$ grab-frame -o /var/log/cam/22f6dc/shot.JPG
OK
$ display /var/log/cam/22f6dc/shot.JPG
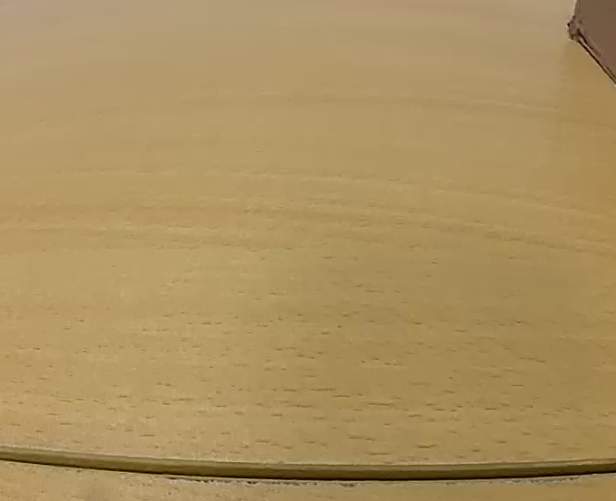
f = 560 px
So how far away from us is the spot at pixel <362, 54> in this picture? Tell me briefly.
About 27.4 cm from the camera.
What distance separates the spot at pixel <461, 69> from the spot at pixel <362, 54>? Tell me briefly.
I'd say 5.0 cm.
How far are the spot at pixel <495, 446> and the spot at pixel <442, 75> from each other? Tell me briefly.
19.4 cm or so.
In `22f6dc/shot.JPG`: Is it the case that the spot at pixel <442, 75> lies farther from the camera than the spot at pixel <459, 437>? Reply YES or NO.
YES.
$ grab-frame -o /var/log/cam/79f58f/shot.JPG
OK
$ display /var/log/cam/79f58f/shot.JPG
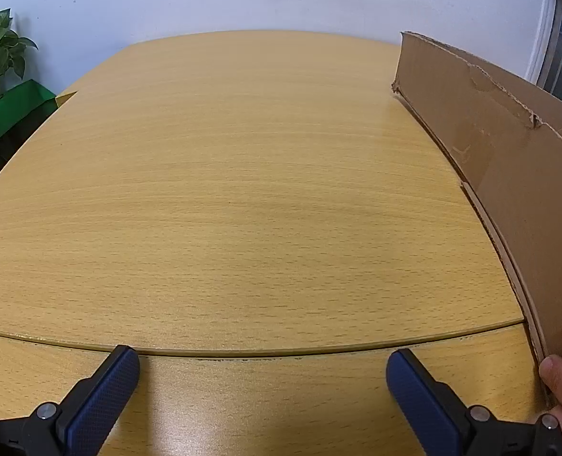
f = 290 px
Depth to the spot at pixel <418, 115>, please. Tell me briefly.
The camera is 26.5 cm from the spot at pixel <418, 115>.
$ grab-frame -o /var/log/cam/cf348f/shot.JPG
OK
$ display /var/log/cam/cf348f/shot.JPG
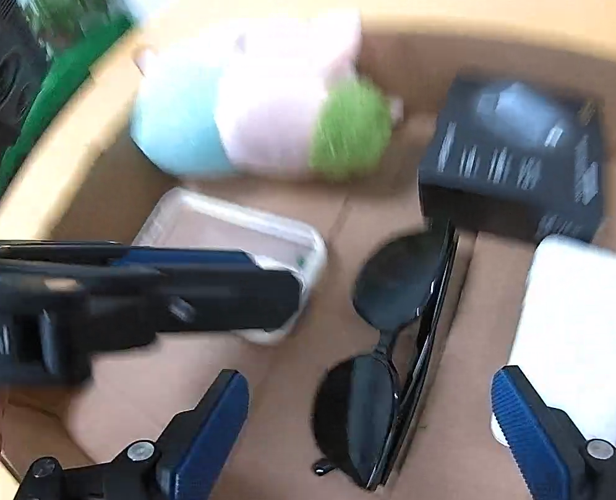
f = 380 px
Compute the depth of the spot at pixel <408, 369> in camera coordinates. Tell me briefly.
I'd estimate 13.8 cm.
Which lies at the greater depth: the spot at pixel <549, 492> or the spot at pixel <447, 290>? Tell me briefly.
The more distant is the spot at pixel <447, 290>.
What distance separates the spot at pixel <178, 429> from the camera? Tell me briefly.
Roughly 7.9 cm.
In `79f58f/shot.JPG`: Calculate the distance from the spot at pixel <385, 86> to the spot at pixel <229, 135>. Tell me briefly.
24.7 cm
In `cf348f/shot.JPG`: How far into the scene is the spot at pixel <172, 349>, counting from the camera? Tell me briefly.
About 18.5 cm.
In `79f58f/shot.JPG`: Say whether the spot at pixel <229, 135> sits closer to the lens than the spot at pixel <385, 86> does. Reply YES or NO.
YES.
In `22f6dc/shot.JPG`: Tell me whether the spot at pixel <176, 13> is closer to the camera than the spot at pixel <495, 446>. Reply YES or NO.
NO.
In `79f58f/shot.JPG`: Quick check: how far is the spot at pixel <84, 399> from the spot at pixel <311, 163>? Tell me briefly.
About 18.5 cm apart.
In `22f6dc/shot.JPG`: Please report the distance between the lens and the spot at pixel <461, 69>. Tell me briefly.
About 26.5 cm.
